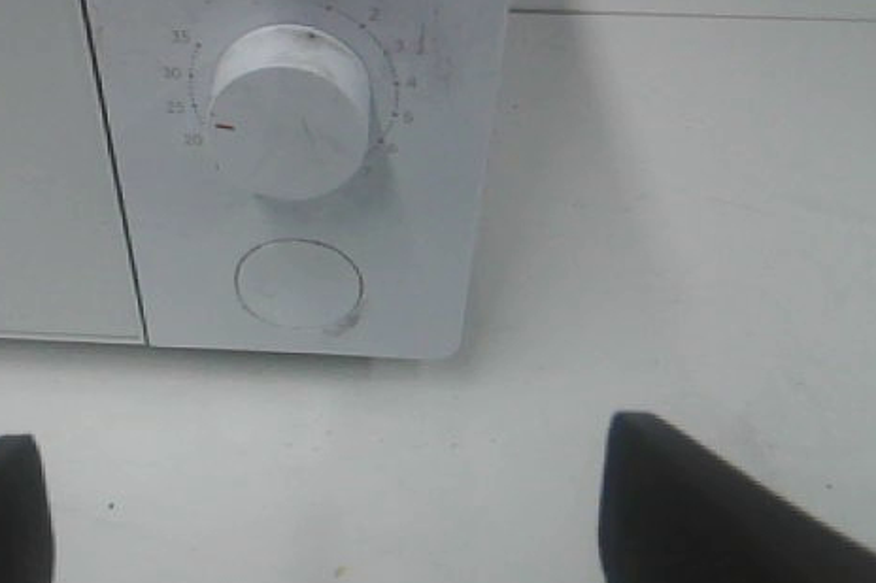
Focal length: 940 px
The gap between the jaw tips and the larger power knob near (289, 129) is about 10.4 cm.
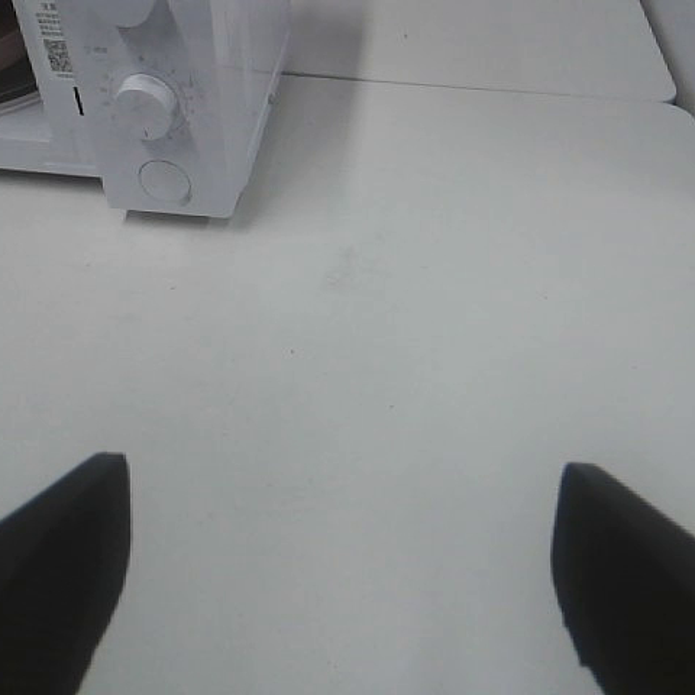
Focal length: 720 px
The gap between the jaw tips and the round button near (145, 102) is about 38.9 cm.
